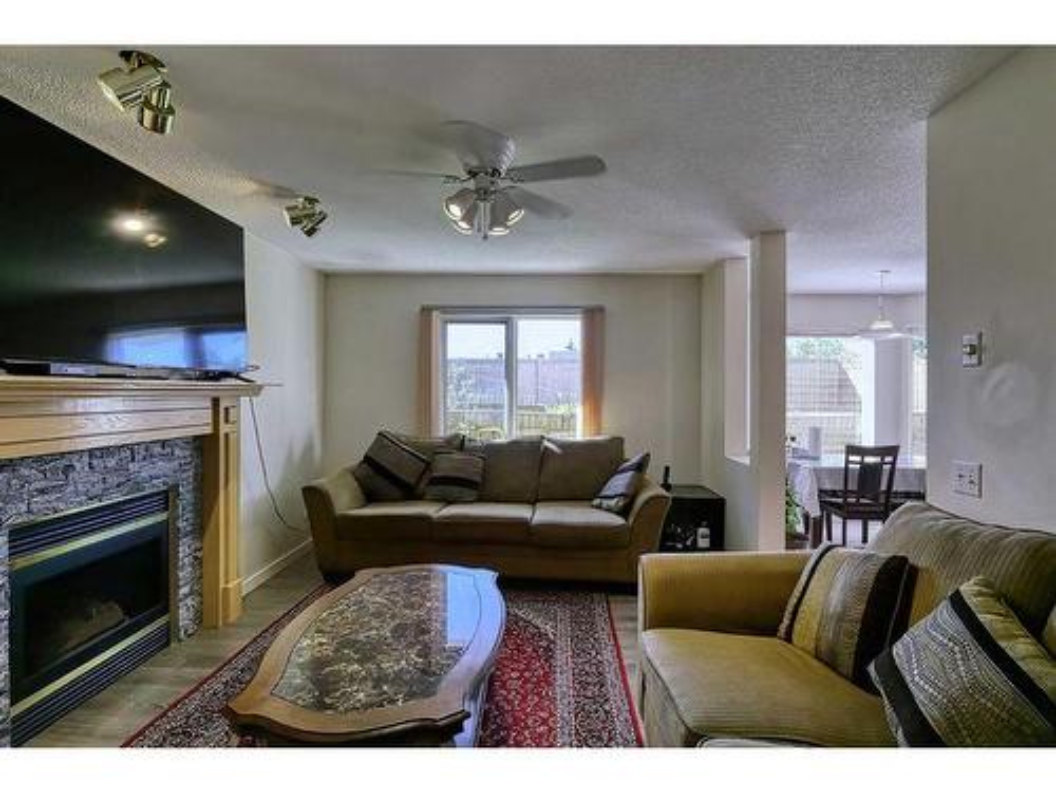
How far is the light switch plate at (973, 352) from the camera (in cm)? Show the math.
Opposite edges: (972, 333), (972, 367)
Actual size ≈ 11.4 cm
Size in the image = 367 - 333 = 34 px
Focal length ≈ 610 px
Distance = focal length · actual size / size in the image = 610 · 11.4 / 34 = 204.5 cm
